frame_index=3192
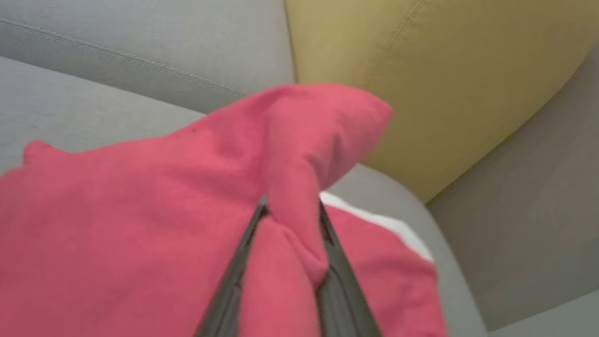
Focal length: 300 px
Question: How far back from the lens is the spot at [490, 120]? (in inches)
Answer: 18 in.

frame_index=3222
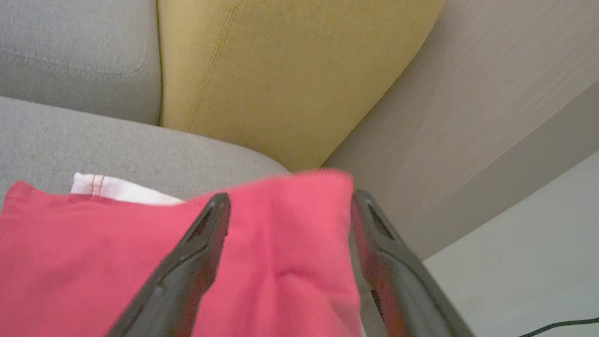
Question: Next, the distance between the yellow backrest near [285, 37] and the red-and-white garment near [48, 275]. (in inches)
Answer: 13 in.

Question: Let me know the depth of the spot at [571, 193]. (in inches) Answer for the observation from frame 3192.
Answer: 17 in.

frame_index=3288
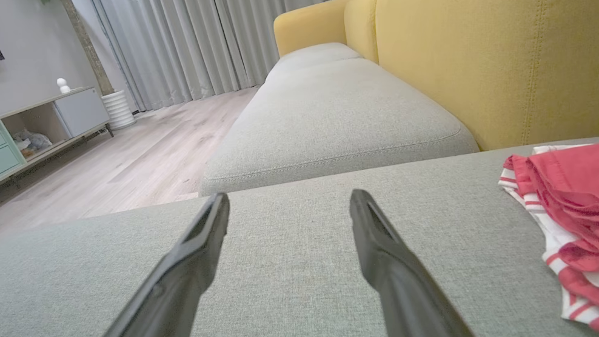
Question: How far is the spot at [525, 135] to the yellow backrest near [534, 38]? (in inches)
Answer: 6 in.

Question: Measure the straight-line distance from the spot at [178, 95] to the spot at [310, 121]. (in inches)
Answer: 137 in.

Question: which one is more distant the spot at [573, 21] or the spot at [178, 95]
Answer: The spot at [178, 95].

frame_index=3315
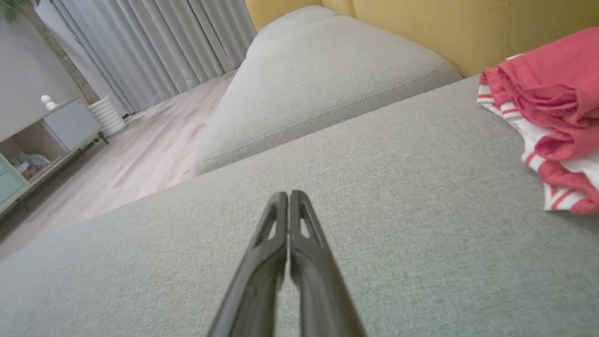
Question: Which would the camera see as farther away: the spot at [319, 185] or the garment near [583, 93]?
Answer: The spot at [319, 185].

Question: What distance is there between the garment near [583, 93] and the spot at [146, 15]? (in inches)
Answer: 153 in.

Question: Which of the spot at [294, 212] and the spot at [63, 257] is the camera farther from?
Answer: The spot at [63, 257].

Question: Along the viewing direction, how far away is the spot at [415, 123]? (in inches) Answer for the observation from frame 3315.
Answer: 12 in.

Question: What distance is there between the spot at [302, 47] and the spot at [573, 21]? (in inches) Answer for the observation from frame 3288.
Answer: 95 in.

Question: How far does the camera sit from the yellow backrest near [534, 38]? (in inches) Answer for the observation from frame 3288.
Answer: 17 in.

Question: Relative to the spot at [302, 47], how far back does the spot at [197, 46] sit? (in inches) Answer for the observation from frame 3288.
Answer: 32 in.

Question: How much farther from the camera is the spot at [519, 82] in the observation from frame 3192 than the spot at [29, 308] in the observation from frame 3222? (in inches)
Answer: 11 in.

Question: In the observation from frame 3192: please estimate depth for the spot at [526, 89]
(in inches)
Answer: 17 in.

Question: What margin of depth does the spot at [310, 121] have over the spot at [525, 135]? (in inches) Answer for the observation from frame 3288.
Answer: 7 in.

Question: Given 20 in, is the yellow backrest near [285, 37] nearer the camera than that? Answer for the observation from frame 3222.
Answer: Yes.

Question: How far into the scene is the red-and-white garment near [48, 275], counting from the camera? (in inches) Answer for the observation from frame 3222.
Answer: 5 in.

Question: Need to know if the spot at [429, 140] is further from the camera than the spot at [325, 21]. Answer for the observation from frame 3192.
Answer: No.

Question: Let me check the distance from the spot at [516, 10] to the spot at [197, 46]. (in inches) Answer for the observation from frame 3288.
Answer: 140 in.

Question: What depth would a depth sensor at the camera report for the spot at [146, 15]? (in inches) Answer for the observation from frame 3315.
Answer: 126 in.

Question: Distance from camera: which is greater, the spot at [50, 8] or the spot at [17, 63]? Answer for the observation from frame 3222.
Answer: The spot at [50, 8].

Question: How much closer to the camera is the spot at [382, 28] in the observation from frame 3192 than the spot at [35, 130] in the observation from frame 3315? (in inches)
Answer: 71 in.

